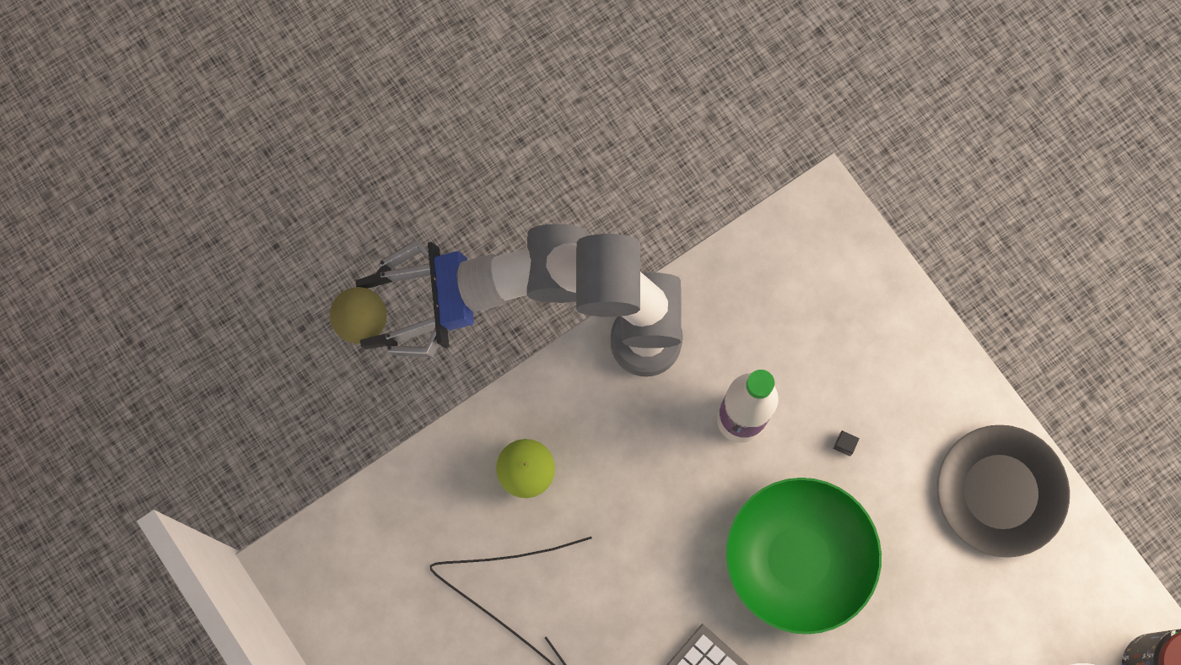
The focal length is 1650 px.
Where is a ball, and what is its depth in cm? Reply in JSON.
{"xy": [358, 314], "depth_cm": 190.6}
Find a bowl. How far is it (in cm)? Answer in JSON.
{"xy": [803, 555], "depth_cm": 201.3}
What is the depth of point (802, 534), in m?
2.019
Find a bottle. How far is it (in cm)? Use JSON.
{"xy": [747, 406], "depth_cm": 188.4}
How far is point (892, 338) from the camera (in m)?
2.079
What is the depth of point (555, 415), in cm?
205.3
